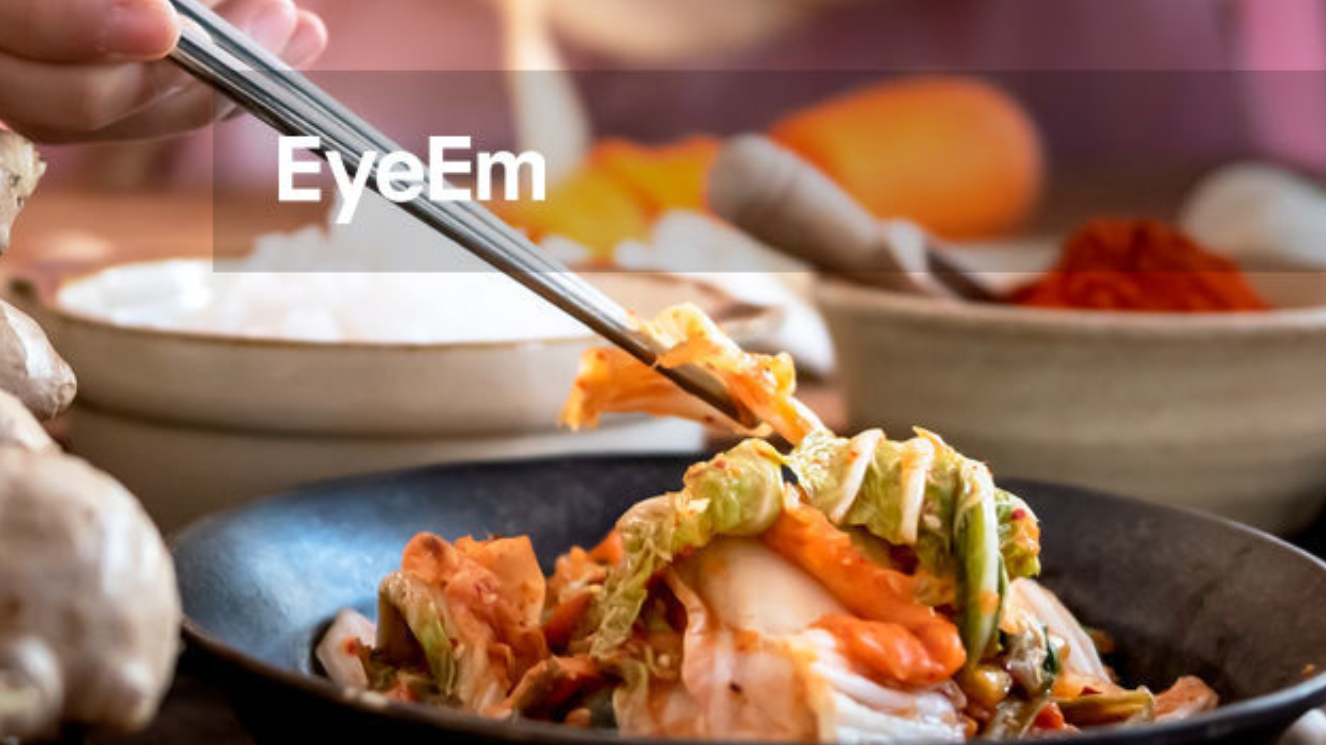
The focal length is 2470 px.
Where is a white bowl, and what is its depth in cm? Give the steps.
Pixel: (303, 458)
Endpoints: (69, 448), (701, 443)
Span in pixels = sqrt((701 - 69)**2 + (448 - 443)**2) = 632 px
True span ~ 12.1 cm
Distance from the camera = focal length * true span / span in pixels = 2470 * 12.1 / 632 = 47.3 cm
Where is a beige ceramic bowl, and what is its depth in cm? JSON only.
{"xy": [1135, 388], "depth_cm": 49.0}
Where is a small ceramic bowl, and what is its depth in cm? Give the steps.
Pixel: (316, 401)
Endpoints: (75, 401), (701, 428)
Span in pixels = sqrt((701 - 75)**2 + (428 - 401)**2) = 627 px
True span ~ 11.8 cm
Distance from the camera = focal length * true span / span in pixels = 2470 * 11.8 / 627 = 46.5 cm
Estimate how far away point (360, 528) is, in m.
0.418
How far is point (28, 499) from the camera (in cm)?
29.9
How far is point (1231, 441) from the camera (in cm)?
49.5
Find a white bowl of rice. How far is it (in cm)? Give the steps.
Pixel: (316, 339)
Endpoints: (20, 301), (582, 356)
Span in pixels = sqrt((582 - 20)**2 + (356 - 301)**2) = 565 px
True span ~ 10.7 cm
Distance from the camera = focal length * true span / span in pixels = 2470 * 10.7 / 565 = 46.8 cm
